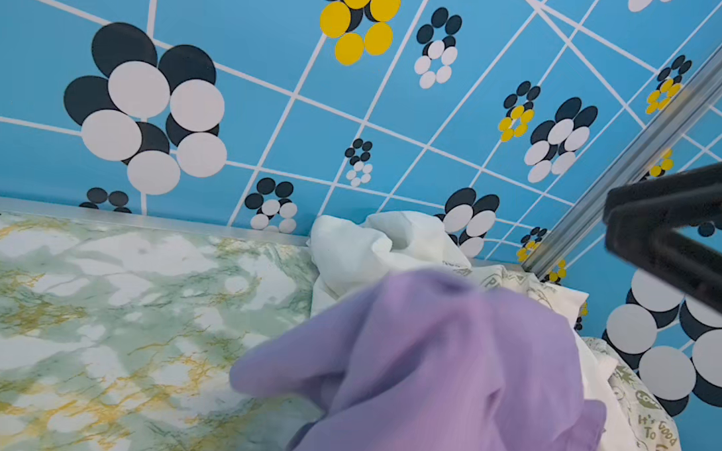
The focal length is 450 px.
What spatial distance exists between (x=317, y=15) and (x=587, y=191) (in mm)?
596

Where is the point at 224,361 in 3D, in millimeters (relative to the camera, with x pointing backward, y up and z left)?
(-412, -123, 130)

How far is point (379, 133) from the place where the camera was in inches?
22.90

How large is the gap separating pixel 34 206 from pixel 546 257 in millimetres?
830

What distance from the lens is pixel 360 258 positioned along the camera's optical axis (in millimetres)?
488

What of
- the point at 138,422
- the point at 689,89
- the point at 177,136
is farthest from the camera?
the point at 689,89

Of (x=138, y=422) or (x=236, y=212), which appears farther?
(x=236, y=212)

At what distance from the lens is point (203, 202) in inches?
21.51

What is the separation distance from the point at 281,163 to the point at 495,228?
1.401 ft

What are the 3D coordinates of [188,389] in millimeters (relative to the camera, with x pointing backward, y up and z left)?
(-375, -136, 152)

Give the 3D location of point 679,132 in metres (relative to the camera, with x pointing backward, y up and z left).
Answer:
(-0.742, 0.134, -0.501)

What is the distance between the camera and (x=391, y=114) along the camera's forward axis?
568 mm

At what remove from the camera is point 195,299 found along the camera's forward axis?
0.447 meters

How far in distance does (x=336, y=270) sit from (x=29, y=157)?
0.336m

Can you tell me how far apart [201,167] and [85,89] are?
136 mm

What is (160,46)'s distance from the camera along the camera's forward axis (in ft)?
1.382

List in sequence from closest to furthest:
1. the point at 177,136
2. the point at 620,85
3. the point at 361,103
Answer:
the point at 177,136, the point at 361,103, the point at 620,85

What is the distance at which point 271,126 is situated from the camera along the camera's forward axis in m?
0.517

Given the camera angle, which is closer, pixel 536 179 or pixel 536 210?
pixel 536 179

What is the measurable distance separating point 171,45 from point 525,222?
0.642 metres

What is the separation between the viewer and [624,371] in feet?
1.688

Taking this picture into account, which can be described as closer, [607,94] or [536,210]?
[607,94]

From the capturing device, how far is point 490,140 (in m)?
0.659
